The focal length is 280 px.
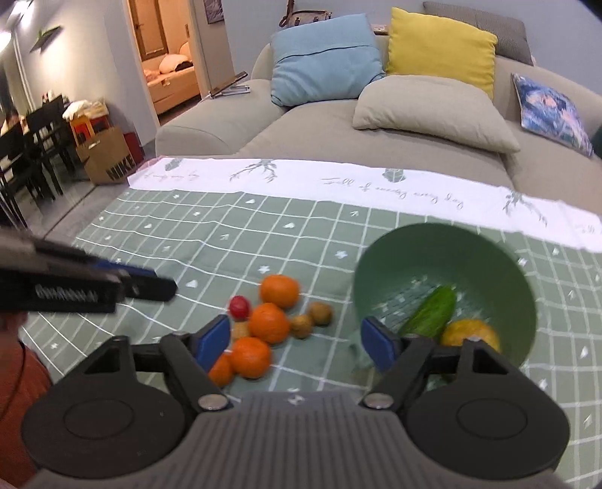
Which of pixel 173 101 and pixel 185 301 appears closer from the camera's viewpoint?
pixel 185 301

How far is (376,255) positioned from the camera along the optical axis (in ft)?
0.948

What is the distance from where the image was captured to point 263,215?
47.5 cm

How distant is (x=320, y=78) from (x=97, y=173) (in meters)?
1.692

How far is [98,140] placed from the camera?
149.4cm

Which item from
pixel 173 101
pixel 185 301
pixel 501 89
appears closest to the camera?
pixel 185 301

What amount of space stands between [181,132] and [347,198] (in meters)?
0.573

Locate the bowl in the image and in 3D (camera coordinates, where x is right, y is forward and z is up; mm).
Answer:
[444,248], at (174, 301, 6)

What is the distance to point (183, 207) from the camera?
52.7 centimetres

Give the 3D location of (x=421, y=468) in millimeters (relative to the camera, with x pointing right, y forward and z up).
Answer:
(21, 34, -37)

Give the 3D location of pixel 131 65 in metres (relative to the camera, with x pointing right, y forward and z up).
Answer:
(-1.298, 1.544, 1.470)

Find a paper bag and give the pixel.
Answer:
[109,156]

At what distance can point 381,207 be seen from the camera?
455mm

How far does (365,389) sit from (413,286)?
5.70 inches

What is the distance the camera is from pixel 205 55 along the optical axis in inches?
88.32

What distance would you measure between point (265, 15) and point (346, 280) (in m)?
1.450

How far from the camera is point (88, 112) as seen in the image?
5.055ft

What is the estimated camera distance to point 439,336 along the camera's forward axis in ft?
0.786

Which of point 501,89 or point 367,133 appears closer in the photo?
point 367,133

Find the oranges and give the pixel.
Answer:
(269, 324)

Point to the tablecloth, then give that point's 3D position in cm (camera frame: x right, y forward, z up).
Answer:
(226,233), at (-11.6, 44.8, 3.2)
